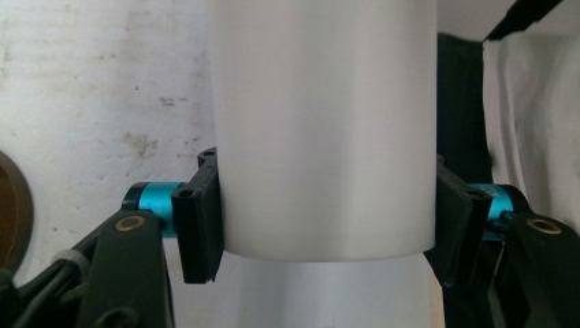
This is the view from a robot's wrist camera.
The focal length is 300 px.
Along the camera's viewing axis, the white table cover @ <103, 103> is eighteen centimetres out.
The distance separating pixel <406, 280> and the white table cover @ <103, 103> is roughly twenty-one centimetres.
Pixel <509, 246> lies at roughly seven centimetres from the camera.
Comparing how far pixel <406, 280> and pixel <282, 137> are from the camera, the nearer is pixel <282, 137>.
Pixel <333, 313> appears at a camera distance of seventeen centimetres.
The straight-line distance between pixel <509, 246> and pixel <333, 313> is thirteen centimetres.
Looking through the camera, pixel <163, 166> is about eighteen centimetres away.
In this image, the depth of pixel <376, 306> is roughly seventeen centimetres.
